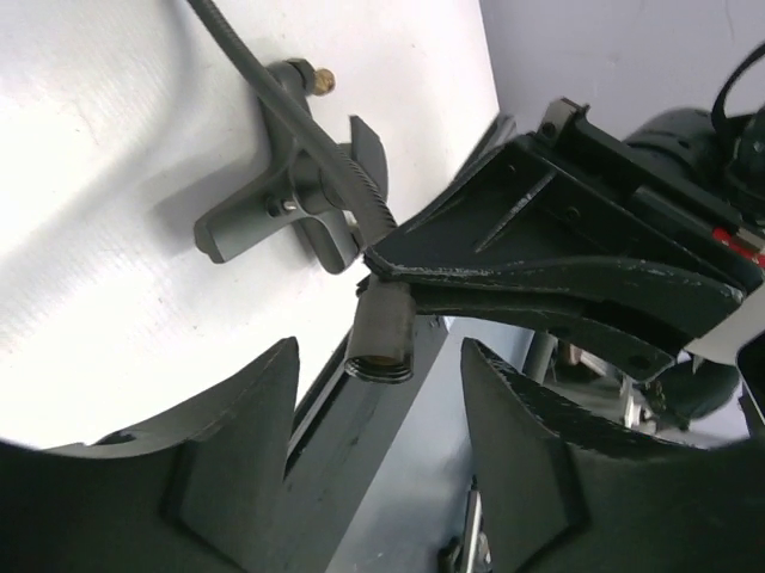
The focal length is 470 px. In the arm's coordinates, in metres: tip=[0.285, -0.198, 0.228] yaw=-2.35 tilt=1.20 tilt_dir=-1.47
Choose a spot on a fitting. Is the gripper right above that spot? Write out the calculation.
Fitting: pixel (287, 203)
Going straight down, the gripper lands at: (380, 347)
Gap right in the picture ≈ 0.123 m (as if seen from straight overhead; perspective puts the point's pixel left of the landing spot)
Gap up in the picture ≈ 0.064 m
Picture right, in the arm's axes = (cos(yaw), sin(yaw)) = (cos(-2.35), sin(-2.35)) = (-0.703, -0.711)
Picture up, in the arm's axes = (-sin(yaw), cos(yaw)) = (0.711, -0.703)
Move = gap right · picture right + gap up · picture up = 0.123 · (-0.703, -0.711) + 0.064 · (0.711, -0.703) = (-0.041, -0.132) m
Target = tip + move = (0.285, -0.198) + (-0.041, -0.132) = (0.244, -0.330) m
Distance to move = √((-0.041)² + (-0.132)²) = 0.138 m
Lined up (within 0.02 m)? 0.138 ≥ 0.02, so no
